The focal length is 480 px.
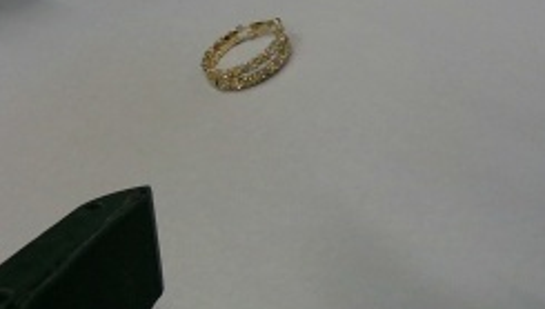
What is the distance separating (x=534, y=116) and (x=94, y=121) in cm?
20.0

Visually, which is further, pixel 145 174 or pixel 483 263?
pixel 145 174

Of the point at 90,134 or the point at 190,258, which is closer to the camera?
the point at 190,258

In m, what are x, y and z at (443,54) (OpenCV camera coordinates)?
(0.072, -0.042, 0.197)

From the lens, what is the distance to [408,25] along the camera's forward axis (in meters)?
0.218

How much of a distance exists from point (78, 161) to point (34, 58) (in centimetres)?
12.5

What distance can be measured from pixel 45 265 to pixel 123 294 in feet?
0.051

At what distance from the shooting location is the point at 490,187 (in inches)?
5.74

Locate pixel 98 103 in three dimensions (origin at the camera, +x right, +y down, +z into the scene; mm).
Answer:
(-86, -26, 260)

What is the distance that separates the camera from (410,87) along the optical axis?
19.0 centimetres

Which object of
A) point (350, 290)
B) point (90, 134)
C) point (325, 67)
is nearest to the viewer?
point (350, 290)

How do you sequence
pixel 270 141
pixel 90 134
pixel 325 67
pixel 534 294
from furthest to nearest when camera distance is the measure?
pixel 90 134
pixel 325 67
pixel 270 141
pixel 534 294

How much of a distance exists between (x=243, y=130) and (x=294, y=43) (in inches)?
2.32

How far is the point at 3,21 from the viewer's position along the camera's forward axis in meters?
0.382

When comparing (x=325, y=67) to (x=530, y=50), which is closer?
(x=530, y=50)

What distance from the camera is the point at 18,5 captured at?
394mm

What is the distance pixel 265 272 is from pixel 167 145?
8.6 centimetres

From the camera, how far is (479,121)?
165 mm

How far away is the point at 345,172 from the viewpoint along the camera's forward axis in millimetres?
171

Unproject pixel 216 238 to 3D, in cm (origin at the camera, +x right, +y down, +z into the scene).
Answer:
(-1.9, 2.9, 17.2)

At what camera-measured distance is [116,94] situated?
0.260 meters

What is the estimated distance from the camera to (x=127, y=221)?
0.083 m
